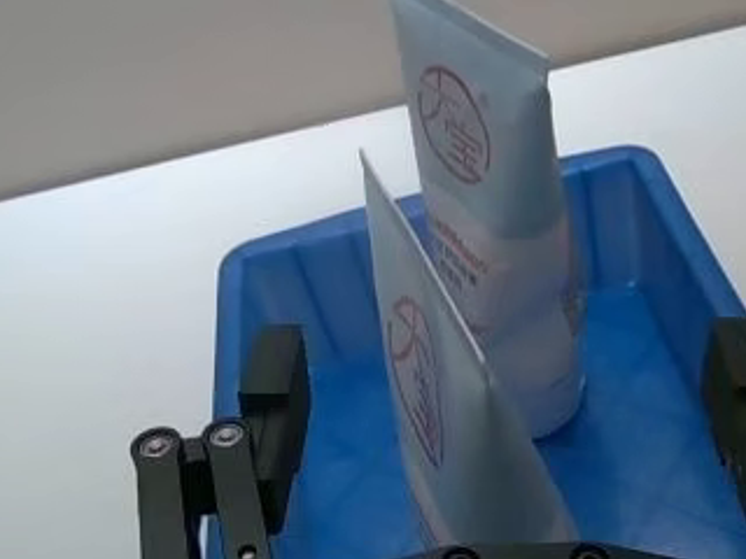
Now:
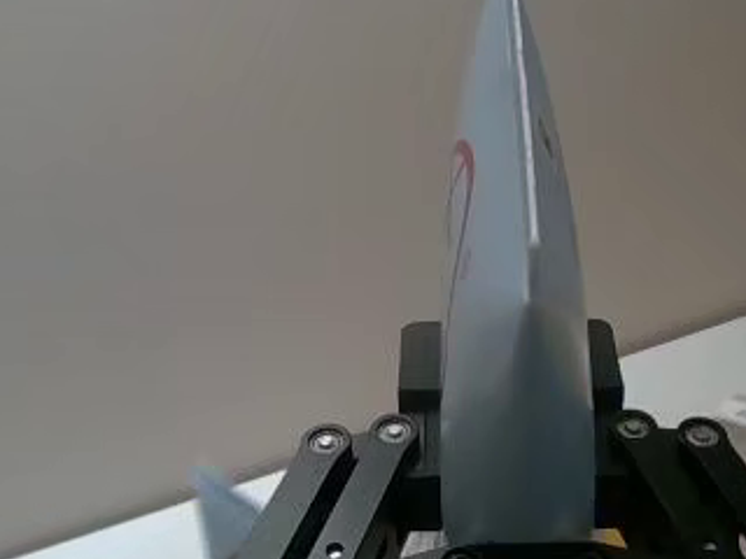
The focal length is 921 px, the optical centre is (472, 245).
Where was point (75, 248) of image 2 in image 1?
out of view
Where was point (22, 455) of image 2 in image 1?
[239, 31]
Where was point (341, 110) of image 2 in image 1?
out of view
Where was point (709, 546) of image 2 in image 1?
on the gripper
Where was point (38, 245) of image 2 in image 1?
out of view
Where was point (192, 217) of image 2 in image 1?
out of view
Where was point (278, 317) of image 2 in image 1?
out of view
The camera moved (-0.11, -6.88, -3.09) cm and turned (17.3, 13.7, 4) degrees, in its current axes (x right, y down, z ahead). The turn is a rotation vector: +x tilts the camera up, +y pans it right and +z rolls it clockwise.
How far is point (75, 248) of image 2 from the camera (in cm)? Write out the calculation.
Same point in image 1: out of view, so can't triangulate
Depth ~ 46.5 cm
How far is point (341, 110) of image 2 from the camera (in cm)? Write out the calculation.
Same point in image 1: out of view, so can't triangulate
Depth ~ 51.1 cm
